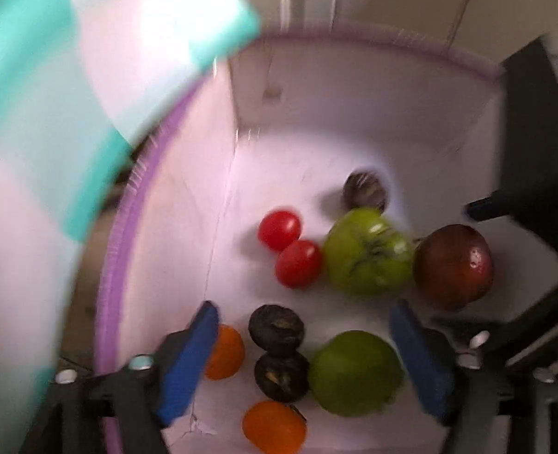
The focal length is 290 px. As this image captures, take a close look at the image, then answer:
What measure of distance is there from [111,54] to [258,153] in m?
0.182

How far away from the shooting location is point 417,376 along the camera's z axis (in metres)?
0.079

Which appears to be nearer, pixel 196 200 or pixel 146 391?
pixel 146 391

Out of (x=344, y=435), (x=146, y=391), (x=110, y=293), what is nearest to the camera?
(x=146, y=391)

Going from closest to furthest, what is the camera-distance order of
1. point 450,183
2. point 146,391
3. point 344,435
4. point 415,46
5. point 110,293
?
1. point 146,391
2. point 110,293
3. point 344,435
4. point 415,46
5. point 450,183

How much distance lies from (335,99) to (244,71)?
91mm

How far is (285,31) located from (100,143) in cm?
17.6

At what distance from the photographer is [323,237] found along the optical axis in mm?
226

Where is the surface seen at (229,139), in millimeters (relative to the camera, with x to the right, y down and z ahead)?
(-46, -80, 250)

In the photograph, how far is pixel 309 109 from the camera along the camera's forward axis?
265mm

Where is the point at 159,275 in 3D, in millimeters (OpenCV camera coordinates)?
(-66, 26, 145)

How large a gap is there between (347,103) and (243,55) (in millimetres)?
109

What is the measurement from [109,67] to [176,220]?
96mm

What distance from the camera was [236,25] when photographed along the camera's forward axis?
0.510ft

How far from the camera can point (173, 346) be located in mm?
86

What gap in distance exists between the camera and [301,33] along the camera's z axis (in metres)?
0.198

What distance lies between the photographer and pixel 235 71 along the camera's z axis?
228 mm

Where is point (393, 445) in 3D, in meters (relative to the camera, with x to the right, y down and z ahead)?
(0.078, 0.158, 0.149)

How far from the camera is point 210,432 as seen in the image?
6.43 inches

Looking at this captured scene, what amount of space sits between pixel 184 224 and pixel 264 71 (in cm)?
15.6

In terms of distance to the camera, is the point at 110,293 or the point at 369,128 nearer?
the point at 110,293

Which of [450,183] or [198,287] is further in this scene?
[450,183]

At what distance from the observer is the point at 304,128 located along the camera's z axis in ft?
0.907
